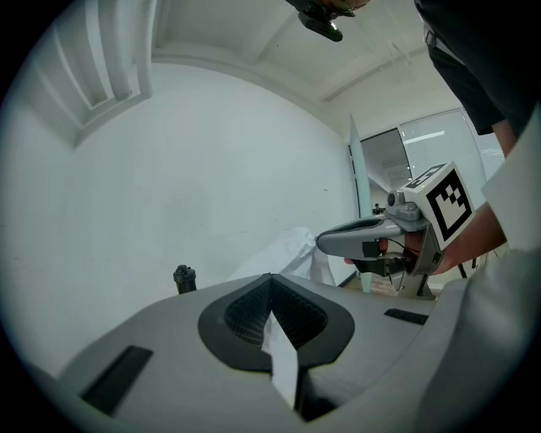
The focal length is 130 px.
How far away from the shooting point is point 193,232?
2.302 feet

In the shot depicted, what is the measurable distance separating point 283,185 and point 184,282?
989mm

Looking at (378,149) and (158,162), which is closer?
(158,162)

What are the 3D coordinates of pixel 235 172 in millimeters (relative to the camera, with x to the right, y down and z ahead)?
(-265, -304, 878)

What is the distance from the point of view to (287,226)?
111.1cm

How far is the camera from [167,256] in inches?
23.79

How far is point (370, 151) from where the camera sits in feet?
6.82

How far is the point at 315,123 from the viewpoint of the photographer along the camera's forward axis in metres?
1.53

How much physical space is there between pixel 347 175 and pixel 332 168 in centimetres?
50.4

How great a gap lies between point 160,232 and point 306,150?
1528 millimetres

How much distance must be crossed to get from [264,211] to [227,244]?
0.37 m

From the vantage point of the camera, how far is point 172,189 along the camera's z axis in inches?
25.48

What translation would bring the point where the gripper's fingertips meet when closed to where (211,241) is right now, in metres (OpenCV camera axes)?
(-0.393, 0.116, 0.650)

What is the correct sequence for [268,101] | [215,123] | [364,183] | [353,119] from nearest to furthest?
1. [215,123]
2. [268,101]
3. [364,183]
4. [353,119]

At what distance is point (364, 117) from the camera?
5.232 feet

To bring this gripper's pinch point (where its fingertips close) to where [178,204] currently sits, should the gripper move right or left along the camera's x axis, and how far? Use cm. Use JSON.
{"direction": "left", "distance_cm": 56.8}

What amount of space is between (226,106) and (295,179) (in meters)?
0.90

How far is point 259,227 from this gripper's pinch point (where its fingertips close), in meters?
0.86

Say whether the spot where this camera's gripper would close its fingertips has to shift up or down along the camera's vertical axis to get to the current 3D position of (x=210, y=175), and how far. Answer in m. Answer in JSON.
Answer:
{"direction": "up", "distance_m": 0.317}

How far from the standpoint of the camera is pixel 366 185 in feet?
4.49

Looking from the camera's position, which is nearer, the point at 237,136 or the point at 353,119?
the point at 237,136

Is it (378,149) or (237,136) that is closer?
(237,136)

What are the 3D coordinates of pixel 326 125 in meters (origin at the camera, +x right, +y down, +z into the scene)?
(0.878, -1.440, 1.713)

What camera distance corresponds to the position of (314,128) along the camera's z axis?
4.882 feet

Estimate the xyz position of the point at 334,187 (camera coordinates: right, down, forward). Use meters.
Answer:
(0.842, -0.374, 1.608)

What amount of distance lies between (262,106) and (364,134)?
6.053ft

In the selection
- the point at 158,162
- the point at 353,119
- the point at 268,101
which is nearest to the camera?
the point at 158,162
